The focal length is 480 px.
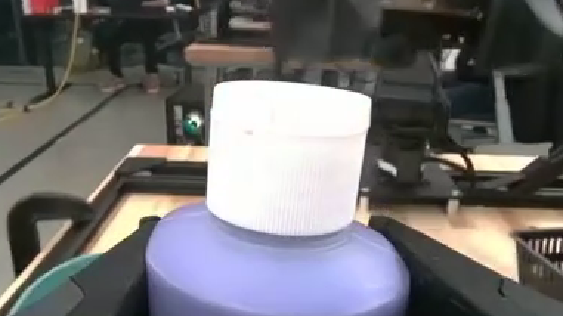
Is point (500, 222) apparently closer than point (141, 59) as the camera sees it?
Yes

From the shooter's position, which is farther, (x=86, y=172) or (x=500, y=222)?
(x=86, y=172)

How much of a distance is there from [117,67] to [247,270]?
167.78 inches

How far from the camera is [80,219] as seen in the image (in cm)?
51.8

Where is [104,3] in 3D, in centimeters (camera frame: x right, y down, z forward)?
(-142.8, -124.4, 372.0)

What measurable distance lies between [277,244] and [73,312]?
32 millimetres

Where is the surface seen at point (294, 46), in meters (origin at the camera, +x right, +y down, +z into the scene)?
(0.006, -0.051, 0.222)

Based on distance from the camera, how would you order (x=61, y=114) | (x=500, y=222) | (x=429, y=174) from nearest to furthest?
(x=500, y=222), (x=429, y=174), (x=61, y=114)

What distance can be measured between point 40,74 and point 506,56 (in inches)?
192.26

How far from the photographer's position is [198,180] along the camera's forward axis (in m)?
0.635

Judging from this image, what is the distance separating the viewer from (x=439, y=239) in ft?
1.788

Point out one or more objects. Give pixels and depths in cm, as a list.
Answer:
- white cap (288,152): 7.3 cm

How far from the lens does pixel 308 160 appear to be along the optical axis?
7.4 cm

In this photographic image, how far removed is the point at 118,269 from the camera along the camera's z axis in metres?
0.076

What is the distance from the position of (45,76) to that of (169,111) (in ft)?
8.046

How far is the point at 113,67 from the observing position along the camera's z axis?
401.9 centimetres

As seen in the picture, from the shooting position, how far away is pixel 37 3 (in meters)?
3.673

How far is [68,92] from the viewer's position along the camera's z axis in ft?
14.148
